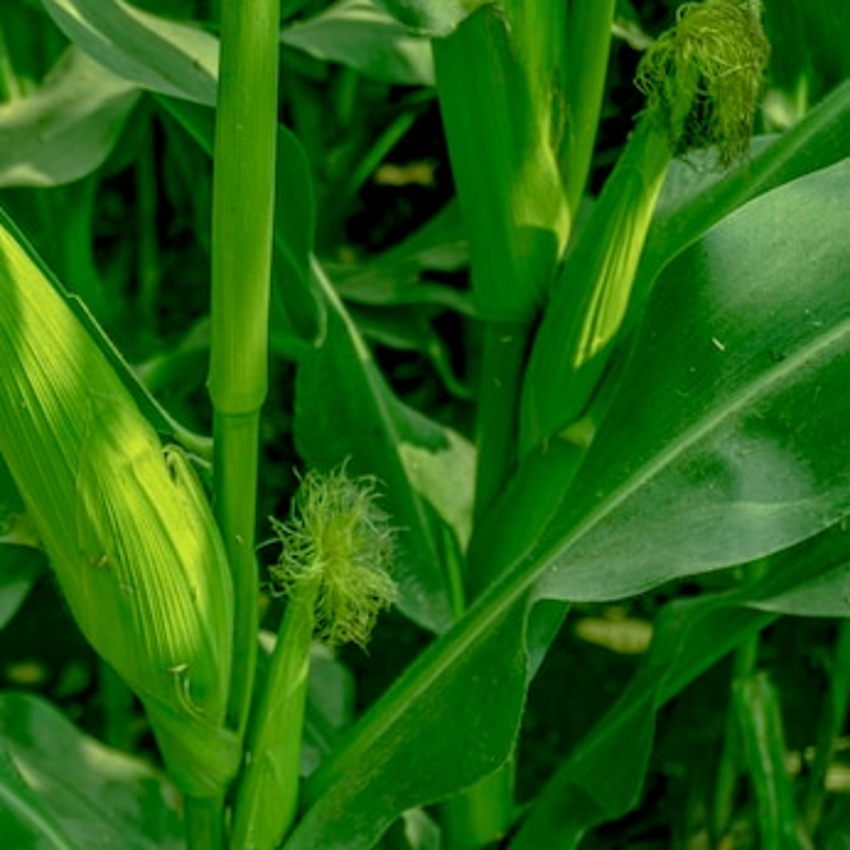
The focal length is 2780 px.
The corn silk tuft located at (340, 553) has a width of 44 mm.
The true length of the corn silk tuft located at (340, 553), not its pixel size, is 62 mm.
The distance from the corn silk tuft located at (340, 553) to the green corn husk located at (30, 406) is 132 mm.
